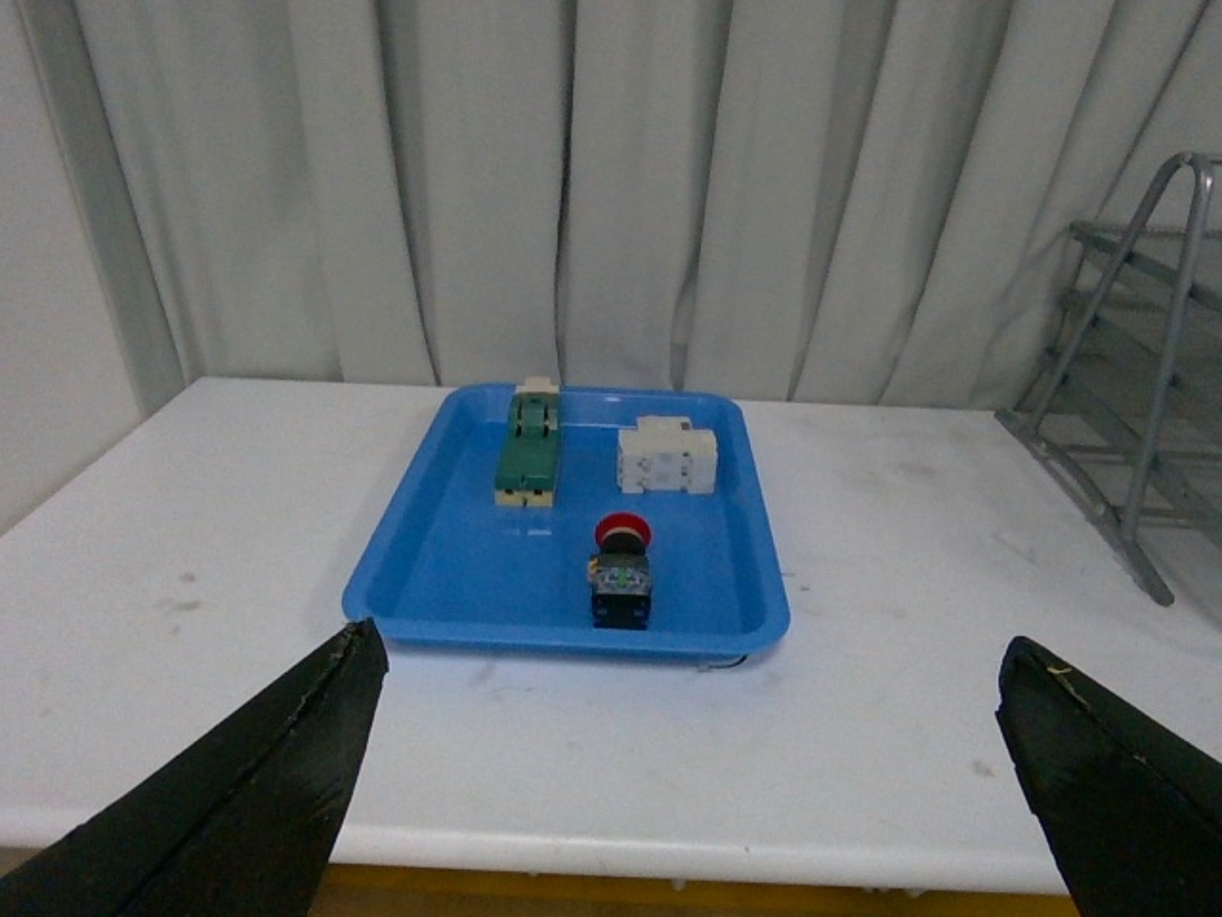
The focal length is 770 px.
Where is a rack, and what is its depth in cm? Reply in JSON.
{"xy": [1085, 497], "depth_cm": 61.0}
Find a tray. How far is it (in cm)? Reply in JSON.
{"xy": [459, 572], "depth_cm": 51.0}
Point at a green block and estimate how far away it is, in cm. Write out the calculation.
Position in the image: (527, 451)
Endpoints: (505, 439), (560, 446)
Size in pixels = sqrt((560 - 505)^2 + (446 - 439)^2) = 55 px
Actual size ≈ 4.3 cm
Distance from the camera = focal length * actual size / size in pixels = 770 * 4.3 / 55 = 60.2 cm
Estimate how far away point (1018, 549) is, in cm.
55.6
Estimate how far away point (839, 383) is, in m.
0.732
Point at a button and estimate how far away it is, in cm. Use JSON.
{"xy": [621, 568], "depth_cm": 46.5}
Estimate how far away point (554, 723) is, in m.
0.410
